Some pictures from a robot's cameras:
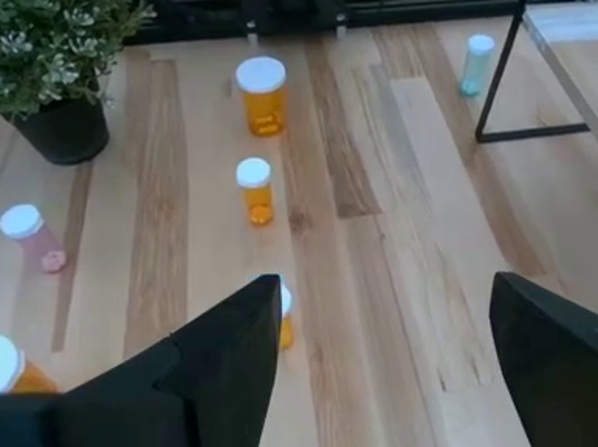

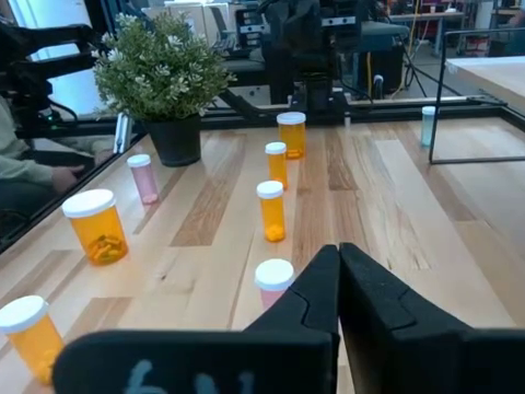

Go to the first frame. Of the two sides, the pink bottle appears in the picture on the left.
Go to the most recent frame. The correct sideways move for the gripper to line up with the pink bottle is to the left.
